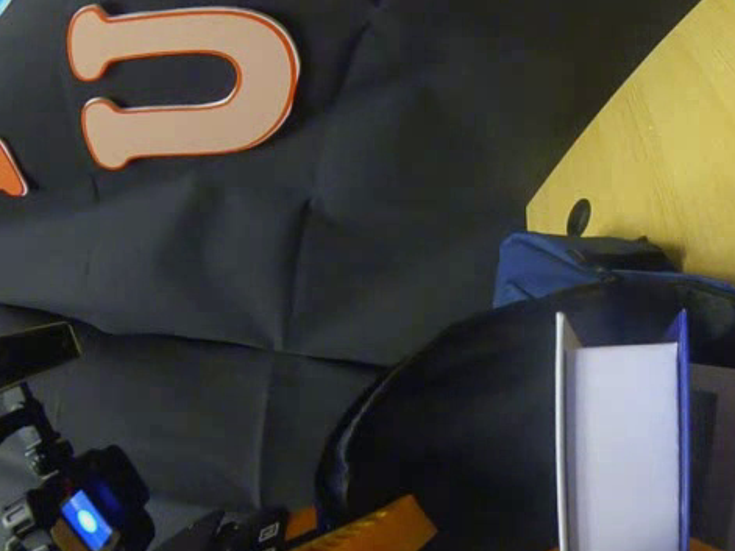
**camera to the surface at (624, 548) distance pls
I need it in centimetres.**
Around 9.5 centimetres.

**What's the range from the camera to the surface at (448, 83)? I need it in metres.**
Around 0.544 metres.

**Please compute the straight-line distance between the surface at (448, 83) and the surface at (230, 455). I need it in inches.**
Around 28.9 inches.

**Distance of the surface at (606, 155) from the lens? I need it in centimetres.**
Around 53.5 centimetres.

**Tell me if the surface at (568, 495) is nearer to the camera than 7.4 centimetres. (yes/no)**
No.

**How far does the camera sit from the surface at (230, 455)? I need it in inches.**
Around 32.8 inches.

